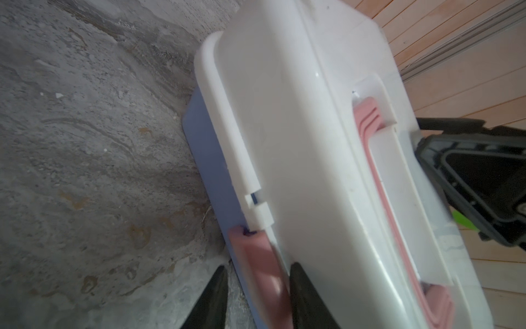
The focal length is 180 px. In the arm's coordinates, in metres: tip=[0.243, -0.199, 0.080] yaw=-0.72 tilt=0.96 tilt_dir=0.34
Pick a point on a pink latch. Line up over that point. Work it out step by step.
Pink latch: at (262, 273)
Where the gripper would land: (256, 276)
Offset right in the picture ≈ 0.000 m
Offset up in the picture ≈ 0.001 m
Picture right, in the arm's axes = (cos(yaw), sin(yaw)) = (cos(-0.72), sin(-0.72)) = (0.752, -0.659)
Picture up, in the arm's axes = (-sin(yaw), cos(yaw)) = (0.659, 0.752)
Move = offset right × picture right + offset up × picture up = 0.000 × (0.752, -0.659) + 0.001 × (0.659, 0.752) = (0.001, 0.001) m
Goal = tip + move = (0.243, -0.199) + (0.001, 0.001) = (0.244, -0.198) m
Distance to move = √(0.001² + 0.001²) = 0.001 m
Lined up before moving (within 0.02 m)? 0.001 < 0.02, so yes
